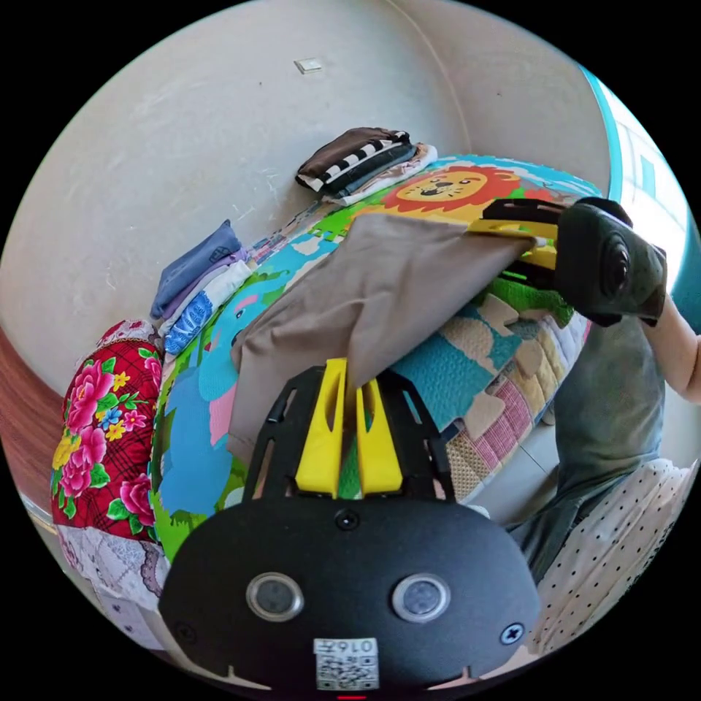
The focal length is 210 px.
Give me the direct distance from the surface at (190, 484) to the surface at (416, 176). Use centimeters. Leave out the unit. 109.8
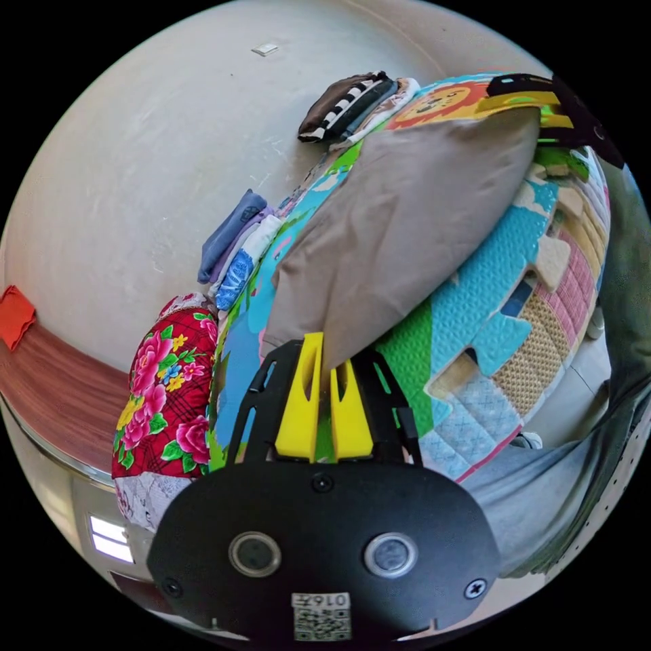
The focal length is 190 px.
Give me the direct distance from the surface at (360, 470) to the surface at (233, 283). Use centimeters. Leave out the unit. 74.2
